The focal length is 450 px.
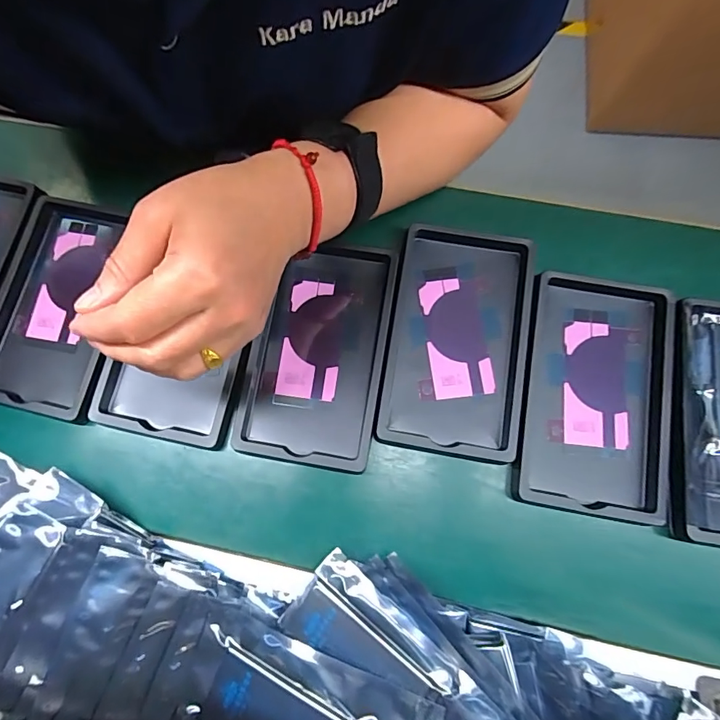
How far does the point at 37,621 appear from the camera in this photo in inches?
9.51

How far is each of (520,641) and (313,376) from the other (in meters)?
0.203

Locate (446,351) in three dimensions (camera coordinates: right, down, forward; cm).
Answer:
(6.1, -0.5, 32.6)

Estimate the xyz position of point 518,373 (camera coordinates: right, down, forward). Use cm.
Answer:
(10.6, 1.0, 31.1)

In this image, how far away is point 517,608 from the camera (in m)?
0.282

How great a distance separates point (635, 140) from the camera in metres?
1.246

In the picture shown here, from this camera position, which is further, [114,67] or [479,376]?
[479,376]

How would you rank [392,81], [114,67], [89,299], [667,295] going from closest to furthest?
[89,299]
[114,67]
[392,81]
[667,295]

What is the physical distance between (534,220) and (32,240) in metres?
0.381

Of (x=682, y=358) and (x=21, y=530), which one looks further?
(x=682, y=358)

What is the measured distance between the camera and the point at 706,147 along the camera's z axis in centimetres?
114.9

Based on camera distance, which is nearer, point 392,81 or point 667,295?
point 392,81

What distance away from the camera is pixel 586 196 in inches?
50.85

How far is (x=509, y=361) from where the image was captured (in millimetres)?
320

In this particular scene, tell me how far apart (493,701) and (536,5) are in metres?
0.364

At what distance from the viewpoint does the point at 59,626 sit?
0.244 metres

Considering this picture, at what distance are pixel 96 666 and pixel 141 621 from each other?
1.36 inches

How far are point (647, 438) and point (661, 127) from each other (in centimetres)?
104.8

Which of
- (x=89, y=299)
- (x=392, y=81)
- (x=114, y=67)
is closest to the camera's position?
(x=89, y=299)

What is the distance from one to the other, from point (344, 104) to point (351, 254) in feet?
0.311

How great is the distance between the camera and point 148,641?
25.4 cm

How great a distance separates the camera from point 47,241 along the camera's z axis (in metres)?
0.335

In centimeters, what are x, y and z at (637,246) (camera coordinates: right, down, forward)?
(20.9, -8.5, 36.0)
